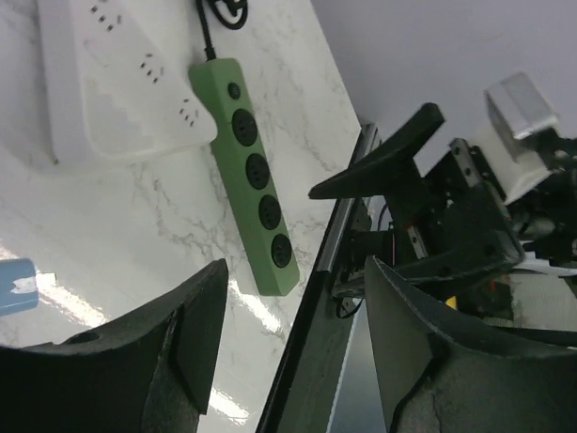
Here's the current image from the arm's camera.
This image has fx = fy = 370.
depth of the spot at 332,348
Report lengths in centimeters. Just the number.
53.7
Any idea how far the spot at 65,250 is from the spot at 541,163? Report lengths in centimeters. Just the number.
30.6
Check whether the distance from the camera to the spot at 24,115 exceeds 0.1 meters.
yes
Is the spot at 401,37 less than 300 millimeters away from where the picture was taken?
no
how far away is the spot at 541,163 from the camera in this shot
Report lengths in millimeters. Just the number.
217
